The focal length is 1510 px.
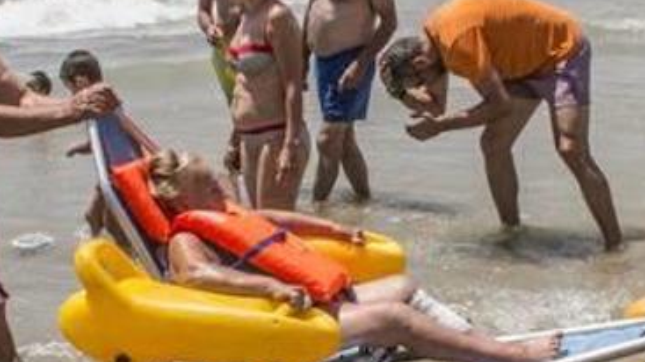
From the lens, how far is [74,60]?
5.99 meters

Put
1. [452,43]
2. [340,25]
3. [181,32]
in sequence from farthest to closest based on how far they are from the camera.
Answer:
[181,32] → [340,25] → [452,43]

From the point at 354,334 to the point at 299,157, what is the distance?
2.16 meters

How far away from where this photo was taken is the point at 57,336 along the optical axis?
21.0 ft

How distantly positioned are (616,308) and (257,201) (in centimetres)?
179

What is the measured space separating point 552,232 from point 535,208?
57 cm

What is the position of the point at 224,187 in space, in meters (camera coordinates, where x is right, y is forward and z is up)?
(-0.33, 5.12, -0.02)

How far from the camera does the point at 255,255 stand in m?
4.77

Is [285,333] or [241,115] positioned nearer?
[285,333]

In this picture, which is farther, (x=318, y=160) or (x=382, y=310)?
(x=318, y=160)

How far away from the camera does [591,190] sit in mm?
7127

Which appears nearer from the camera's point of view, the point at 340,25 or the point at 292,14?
the point at 292,14

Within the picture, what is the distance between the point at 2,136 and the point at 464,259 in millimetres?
2995

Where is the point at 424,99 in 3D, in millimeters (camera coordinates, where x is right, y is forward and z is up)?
(430, 6376, 345)

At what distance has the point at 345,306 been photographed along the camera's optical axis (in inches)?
190

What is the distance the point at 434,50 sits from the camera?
648 centimetres

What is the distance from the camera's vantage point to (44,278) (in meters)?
7.35

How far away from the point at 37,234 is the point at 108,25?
11207mm

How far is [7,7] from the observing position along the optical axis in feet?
68.3

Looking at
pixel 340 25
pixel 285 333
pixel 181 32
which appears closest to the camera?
pixel 285 333

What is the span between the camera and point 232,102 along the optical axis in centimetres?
724

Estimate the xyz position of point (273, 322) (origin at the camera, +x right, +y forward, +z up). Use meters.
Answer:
(-0.14, 4.46, -0.41)

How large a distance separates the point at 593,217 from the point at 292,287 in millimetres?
3220
